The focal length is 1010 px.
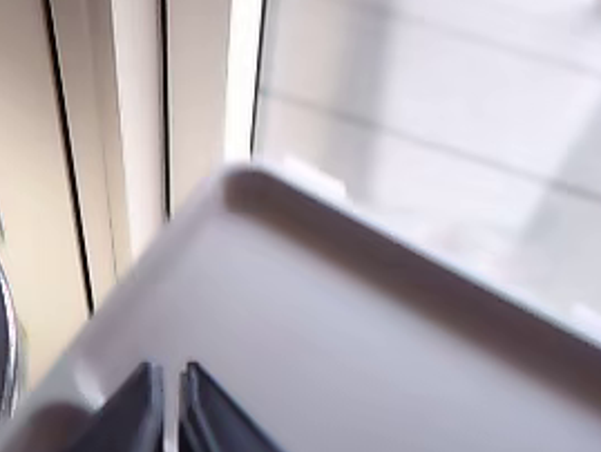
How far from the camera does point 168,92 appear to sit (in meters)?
0.680

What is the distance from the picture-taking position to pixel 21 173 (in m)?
0.749

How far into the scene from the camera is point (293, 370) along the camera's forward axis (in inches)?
19.30

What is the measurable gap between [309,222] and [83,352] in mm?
136

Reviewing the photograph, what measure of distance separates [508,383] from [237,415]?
1.312 feet

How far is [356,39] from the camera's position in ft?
2.130

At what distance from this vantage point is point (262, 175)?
21.43 inches

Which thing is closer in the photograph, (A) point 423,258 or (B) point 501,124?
(A) point 423,258

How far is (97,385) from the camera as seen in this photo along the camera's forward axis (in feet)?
1.545

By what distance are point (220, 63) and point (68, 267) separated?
282mm

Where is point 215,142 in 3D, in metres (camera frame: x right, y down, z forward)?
(-0.059, -0.059, 0.710)

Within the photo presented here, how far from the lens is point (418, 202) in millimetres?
750

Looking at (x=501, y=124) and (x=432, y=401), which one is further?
(x=501, y=124)

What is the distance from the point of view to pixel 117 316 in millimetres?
496

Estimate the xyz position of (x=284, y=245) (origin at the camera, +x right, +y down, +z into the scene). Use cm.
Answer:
(-0.8, 1.0, 52.9)

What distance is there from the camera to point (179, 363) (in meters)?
0.484

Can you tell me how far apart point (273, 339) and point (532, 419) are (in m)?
0.122

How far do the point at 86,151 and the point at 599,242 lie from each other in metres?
0.355

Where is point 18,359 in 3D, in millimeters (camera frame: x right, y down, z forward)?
(-142, 68, 505)

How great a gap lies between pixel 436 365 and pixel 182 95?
277mm
